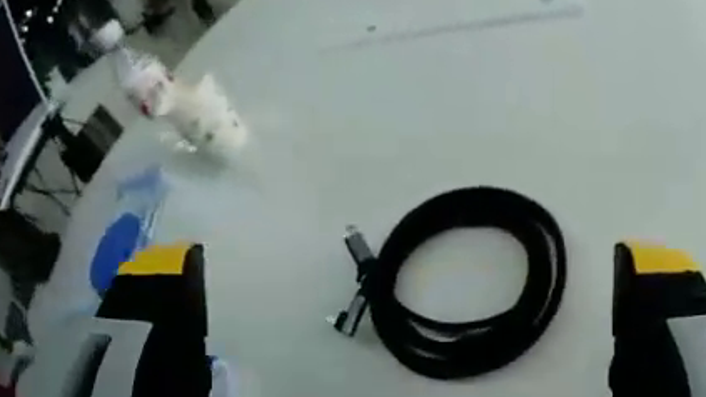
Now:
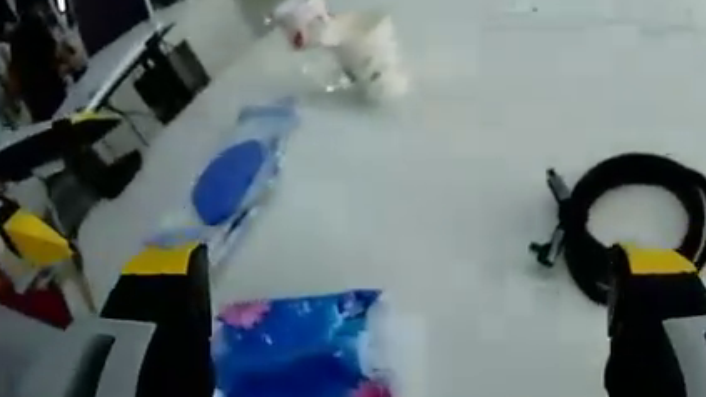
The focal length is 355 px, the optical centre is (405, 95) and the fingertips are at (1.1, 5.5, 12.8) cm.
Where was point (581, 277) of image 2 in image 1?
[391, 345]
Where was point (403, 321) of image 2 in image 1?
[243, 384]
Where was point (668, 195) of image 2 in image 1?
[504, 237]
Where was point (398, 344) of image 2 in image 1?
out of view
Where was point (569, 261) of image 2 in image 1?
[378, 326]
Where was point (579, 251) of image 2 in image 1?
[382, 317]
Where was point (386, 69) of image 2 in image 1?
[218, 127]
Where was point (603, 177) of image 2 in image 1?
[419, 225]
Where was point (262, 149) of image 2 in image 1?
[137, 221]
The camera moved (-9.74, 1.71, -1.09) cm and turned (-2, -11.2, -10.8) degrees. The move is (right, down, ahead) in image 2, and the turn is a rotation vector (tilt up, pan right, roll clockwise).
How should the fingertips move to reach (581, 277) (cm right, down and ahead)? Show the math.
In image 1: (391, 345)
Lens distortion: too large to triangulate
Depth by eye ≈ 15.8 cm
Right of the camera ≈ 9.7 cm
Down from the camera ≈ 10.0 cm
From the fingertips = (right, down, depth) - fingertips = (9.7, 10.0, 15.8) - (1.1, 5.5, 12.8) = (8.6, 4.5, 3.0) cm
Between the fingers? no
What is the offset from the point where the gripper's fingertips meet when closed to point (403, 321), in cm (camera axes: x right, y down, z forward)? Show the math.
In image 1: (243, 384)
Lens distortion: too large to triangulate
Depth by eye ≈ 17.8 cm
Right of the camera ≈ -0.1 cm
Down from the camera ≈ 13.3 cm
From the fingertips = (right, down, depth) - fingertips = (-0.1, 13.3, 17.8) - (1.1, 5.5, 12.8) = (-1.2, 7.8, 5.0) cm
Between the fingers? no
